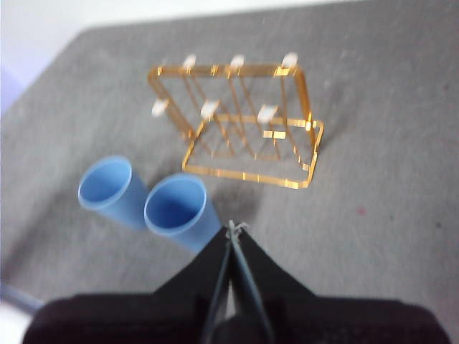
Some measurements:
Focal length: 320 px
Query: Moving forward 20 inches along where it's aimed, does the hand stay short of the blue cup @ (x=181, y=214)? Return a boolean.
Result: false
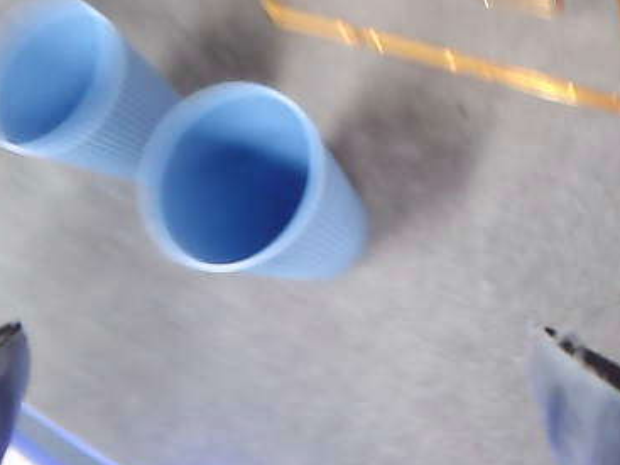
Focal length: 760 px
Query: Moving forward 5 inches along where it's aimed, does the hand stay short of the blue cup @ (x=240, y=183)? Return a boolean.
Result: true
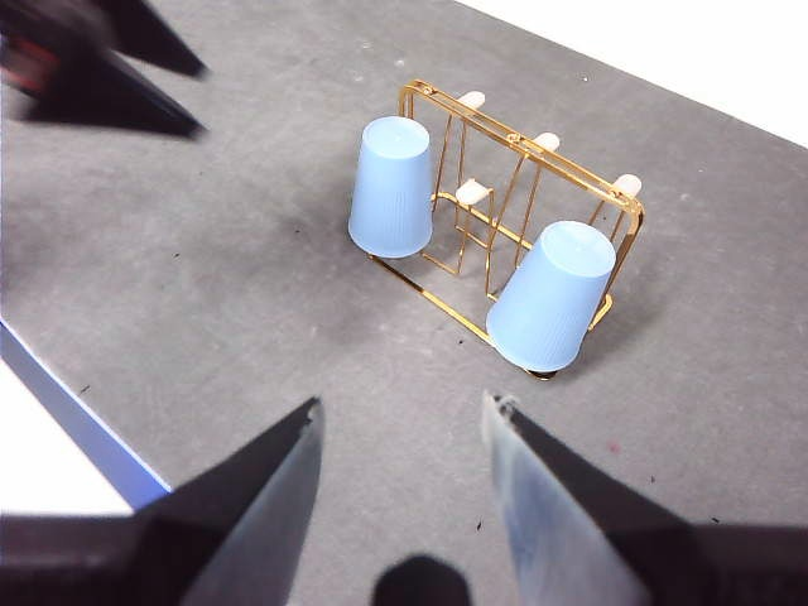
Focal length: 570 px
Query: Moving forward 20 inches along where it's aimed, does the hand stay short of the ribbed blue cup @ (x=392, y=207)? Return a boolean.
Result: false
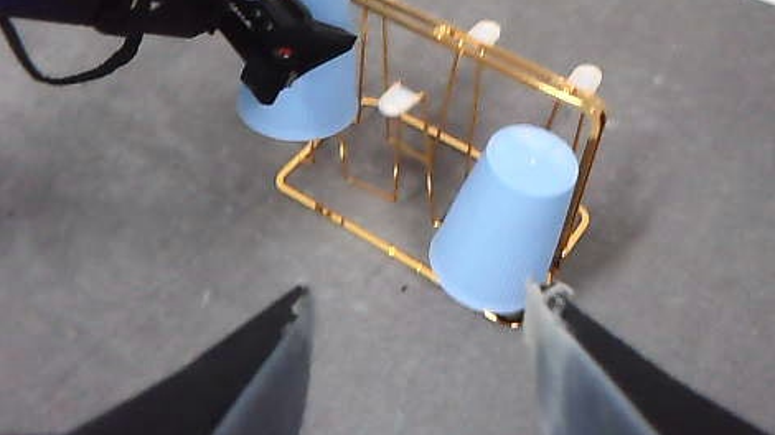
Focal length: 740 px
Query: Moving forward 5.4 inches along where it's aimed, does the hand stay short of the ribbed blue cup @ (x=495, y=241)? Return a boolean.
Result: true
